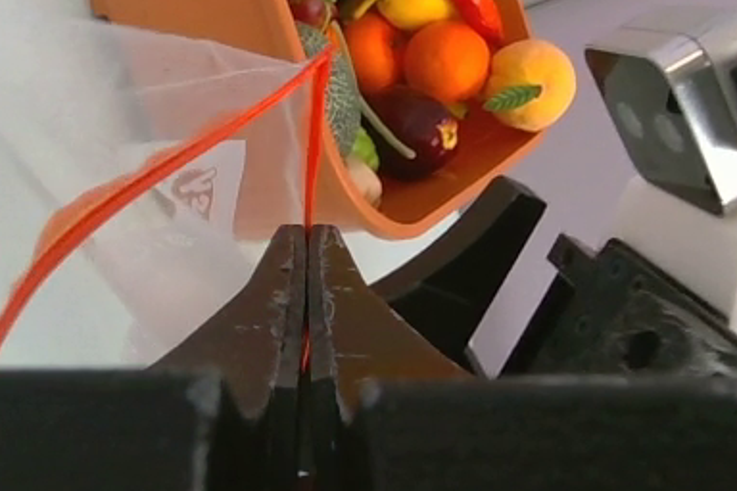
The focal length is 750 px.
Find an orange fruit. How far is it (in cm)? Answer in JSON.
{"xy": [448, 56], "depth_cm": 64.6}
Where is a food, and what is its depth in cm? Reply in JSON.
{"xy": [532, 85], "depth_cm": 63.4}
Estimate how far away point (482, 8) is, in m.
0.66
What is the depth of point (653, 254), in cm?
18.9
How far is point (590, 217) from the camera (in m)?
0.83
